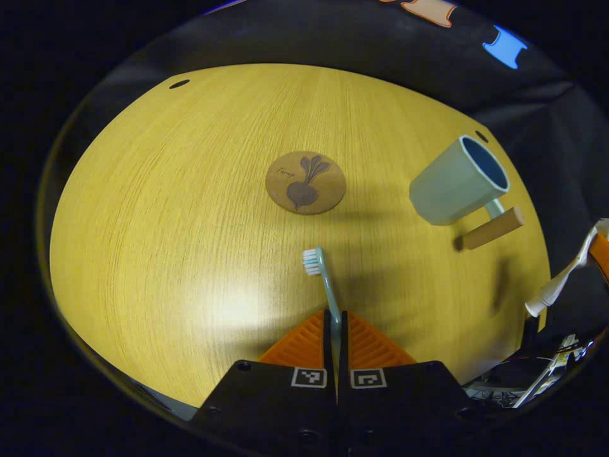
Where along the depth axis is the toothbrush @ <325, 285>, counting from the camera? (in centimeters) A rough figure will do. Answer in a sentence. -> The distance between the lens and the toothbrush @ <325, 285> is 15 centimeters.
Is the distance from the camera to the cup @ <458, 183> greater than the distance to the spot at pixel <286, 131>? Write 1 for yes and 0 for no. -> 0
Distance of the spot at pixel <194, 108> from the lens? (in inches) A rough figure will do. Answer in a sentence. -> The camera sees the spot at pixel <194, 108> at a depth of 9 inches.
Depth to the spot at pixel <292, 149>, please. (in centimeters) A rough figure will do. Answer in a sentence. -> From where the picture was taken, the spot at pixel <292, 149> is about 22 centimeters away.
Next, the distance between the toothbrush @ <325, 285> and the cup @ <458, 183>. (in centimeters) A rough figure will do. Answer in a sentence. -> In the real scene, the toothbrush @ <325, 285> and the cup @ <458, 183> are separated by 16 centimeters, point to point.
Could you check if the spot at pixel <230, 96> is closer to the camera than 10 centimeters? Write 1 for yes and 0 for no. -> 0
